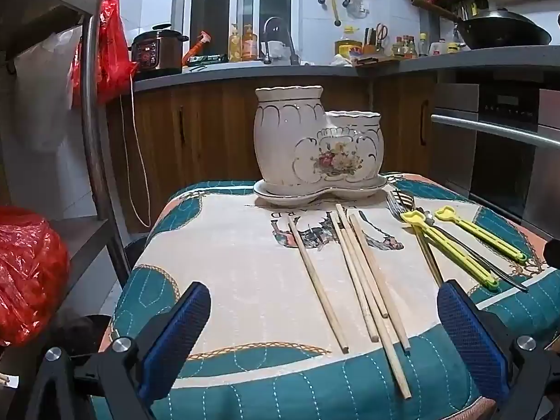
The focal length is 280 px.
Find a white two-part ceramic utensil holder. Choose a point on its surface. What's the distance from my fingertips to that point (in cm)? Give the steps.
Where the fingertips would meet: at (320, 281), depth ≈ 13.1 cm
White two-part ceramic utensil holder: at (318, 143), depth ≈ 32.9 cm
Ahead = object depth - fingertip depth = 32.9 - 13.1 = 19.8 cm
Right of the fingertips ≈ -0.3 cm
Down from the fingertips ≈ -11.1 cm
Total distance = √(ahead² + right² + down²) = √(19.8² + (-0.3)² + (-11.1)²) = 22.7 cm
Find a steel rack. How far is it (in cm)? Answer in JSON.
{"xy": [90, 100], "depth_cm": 35.1}
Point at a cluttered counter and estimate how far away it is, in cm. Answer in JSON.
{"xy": [279, 68], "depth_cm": 105.1}
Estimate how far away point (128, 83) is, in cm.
81.7
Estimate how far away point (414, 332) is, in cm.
15.5
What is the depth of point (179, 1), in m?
1.323
